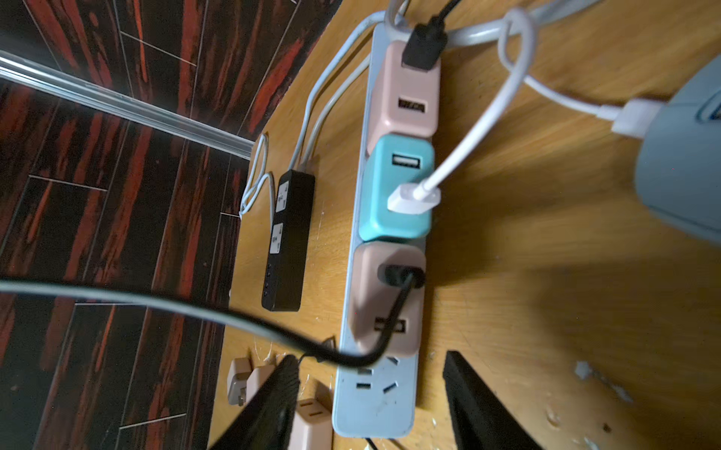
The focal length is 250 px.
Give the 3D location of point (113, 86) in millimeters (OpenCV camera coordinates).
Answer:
(-555, -280, 554)

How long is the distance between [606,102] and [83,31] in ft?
2.337

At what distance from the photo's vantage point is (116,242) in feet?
1.829

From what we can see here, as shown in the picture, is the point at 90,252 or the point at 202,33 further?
the point at 90,252

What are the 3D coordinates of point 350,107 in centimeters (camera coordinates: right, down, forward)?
(-1.6, -11.8, 27.5)

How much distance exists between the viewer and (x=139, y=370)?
54.5cm

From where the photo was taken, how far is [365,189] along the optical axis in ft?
0.388

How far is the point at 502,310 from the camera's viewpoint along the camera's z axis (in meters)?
0.119

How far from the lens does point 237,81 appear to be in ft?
1.742

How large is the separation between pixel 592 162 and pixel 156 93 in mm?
777

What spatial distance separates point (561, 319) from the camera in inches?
3.99

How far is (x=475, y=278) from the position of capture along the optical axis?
13.2 cm

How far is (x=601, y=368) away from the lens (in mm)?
90

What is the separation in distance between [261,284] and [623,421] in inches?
16.83

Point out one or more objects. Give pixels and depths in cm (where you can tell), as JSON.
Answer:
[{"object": "teal charger", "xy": [398, 187]}, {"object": "black box", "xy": [289, 240], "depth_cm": 29.1}, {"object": "grey-blue wireless mouse", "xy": [682, 163]}, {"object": "pale blue power strip", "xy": [376, 405], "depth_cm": 13.5}, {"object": "white cable", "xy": [479, 128]}]

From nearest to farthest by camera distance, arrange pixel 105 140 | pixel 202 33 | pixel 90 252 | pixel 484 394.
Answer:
pixel 484 394, pixel 202 33, pixel 90 252, pixel 105 140

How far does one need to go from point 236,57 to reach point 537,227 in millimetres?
561

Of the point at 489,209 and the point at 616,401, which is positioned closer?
the point at 616,401
